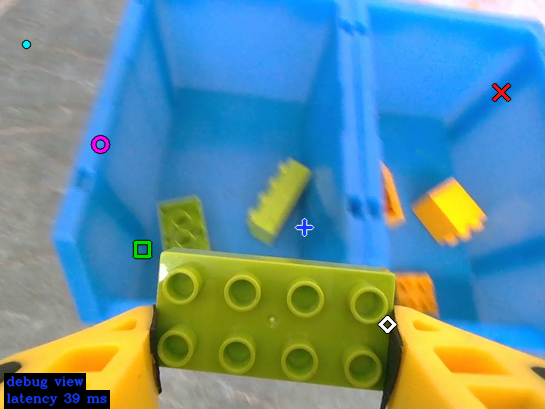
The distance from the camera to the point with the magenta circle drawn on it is 17.5 cm.
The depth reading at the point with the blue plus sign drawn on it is 27.3 cm.
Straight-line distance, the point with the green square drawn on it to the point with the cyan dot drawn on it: 25.4 cm.
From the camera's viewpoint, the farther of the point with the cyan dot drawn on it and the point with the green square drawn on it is the point with the cyan dot drawn on it.
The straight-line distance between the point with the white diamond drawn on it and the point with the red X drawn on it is 28.4 cm.
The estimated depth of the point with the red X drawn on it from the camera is 27.8 cm.
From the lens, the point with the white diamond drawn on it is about 8.5 cm away.
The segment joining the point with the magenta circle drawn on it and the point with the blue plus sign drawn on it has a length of 16.1 cm.
